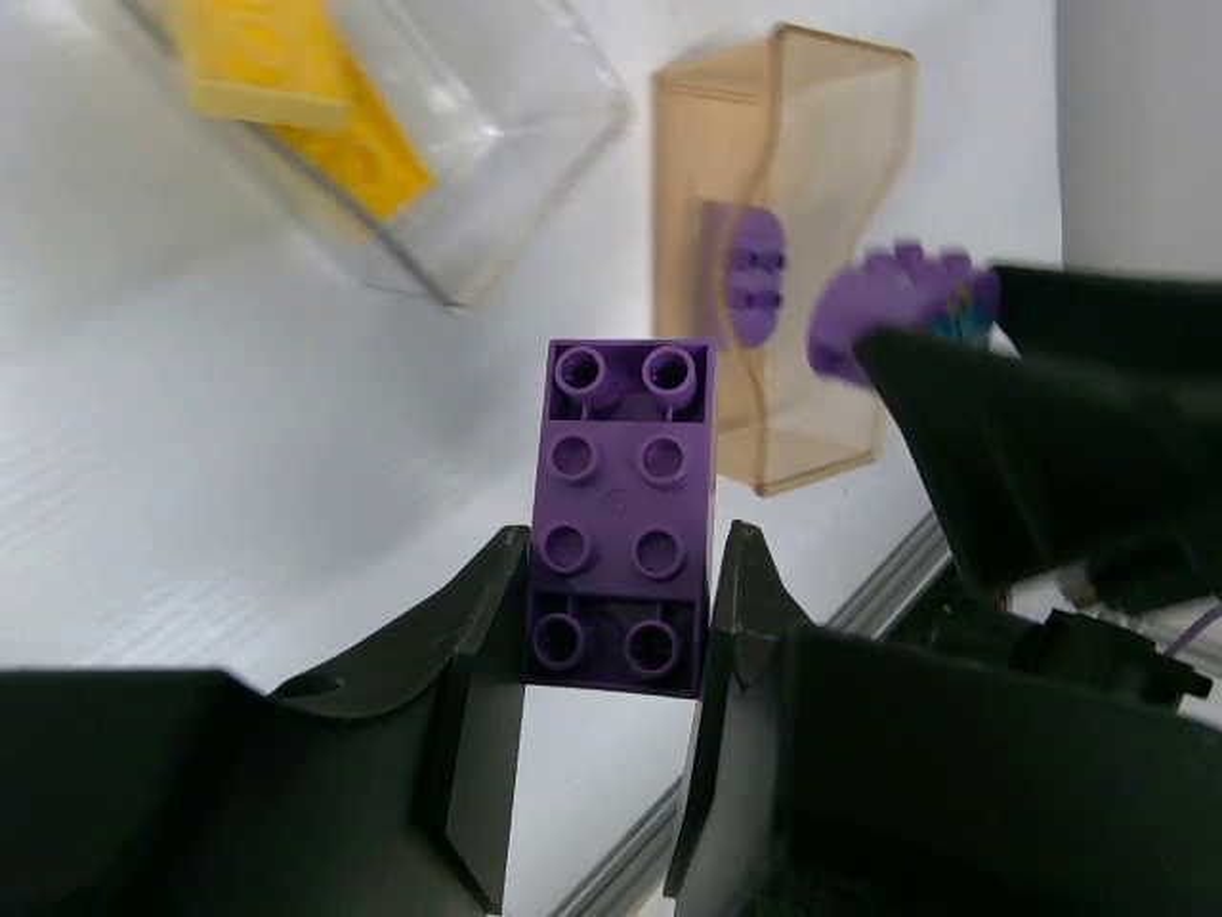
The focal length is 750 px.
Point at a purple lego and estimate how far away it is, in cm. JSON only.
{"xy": [617, 619], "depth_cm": 9.7}
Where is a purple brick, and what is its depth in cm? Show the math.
Pixel: (753, 277)
Edge pixels: (702, 274), (782, 276)
Apparent span = √((782 - 702)² + (276 - 274)²) = 80 px
Actual span ≈ 3.4 cm
Distance = focal length × actual span / apparent span = 750 × 3.4 / 80 = 31.9 cm
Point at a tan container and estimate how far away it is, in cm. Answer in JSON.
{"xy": [825, 157], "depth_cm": 34.4}
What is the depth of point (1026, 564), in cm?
19.1
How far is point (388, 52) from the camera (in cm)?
22.6
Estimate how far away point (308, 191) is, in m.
0.221
